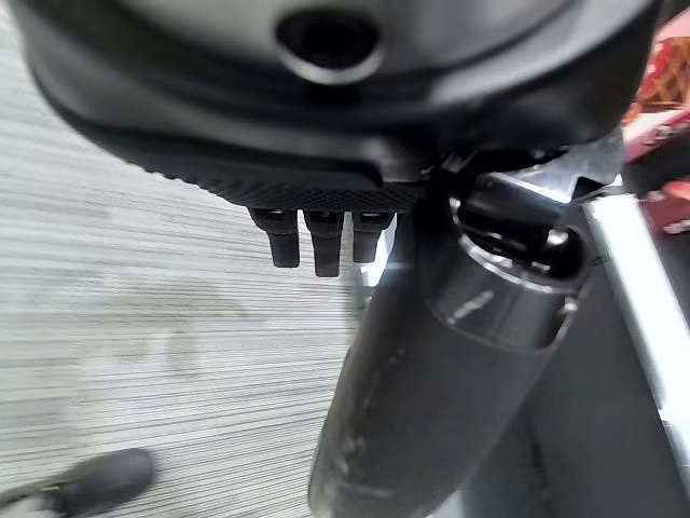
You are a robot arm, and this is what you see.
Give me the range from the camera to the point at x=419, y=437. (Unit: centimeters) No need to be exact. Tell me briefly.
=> The estimated depth of the point at x=419, y=437 from the camera is 10 cm.
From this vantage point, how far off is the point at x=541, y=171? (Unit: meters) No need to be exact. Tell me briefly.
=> From the lens, the point at x=541, y=171 is about 0.07 m away.
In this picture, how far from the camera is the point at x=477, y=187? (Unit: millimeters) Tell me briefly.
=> In this image, the depth of the point at x=477, y=187 is roughly 76 mm.
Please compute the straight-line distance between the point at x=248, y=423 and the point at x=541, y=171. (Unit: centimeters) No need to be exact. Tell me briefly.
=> As the crow flies, the point at x=248, y=423 to the point at x=541, y=171 is 63 cm.
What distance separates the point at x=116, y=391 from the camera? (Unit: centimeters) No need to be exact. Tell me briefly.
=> The point at x=116, y=391 has a depth from the camera of 50 cm.
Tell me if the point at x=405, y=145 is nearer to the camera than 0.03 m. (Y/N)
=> N
